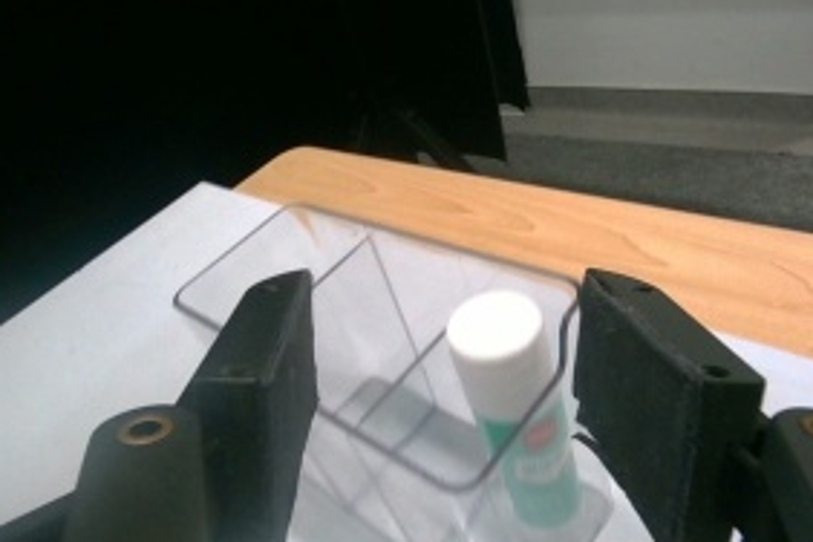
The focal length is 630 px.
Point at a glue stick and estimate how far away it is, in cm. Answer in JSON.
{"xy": [497, 327], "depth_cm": 16.0}
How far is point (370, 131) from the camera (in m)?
1.444
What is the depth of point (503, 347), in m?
0.155
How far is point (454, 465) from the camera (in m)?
0.248
